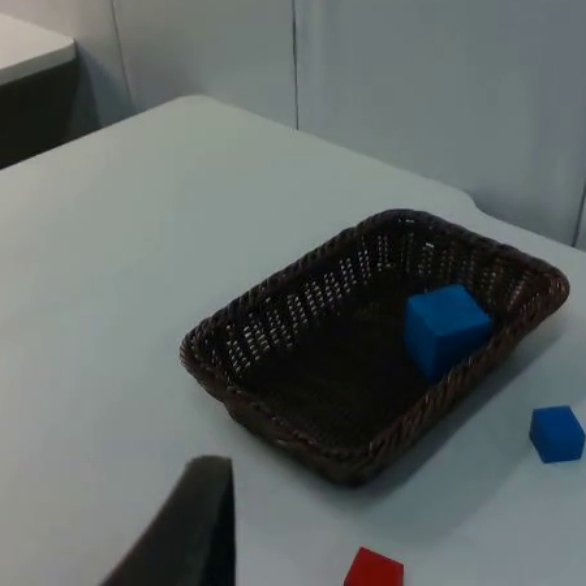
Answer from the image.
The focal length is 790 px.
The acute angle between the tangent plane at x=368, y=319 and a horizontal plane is 1 deg.
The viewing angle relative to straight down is 54 deg.
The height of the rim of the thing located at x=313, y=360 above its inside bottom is 5.8 centimeters.
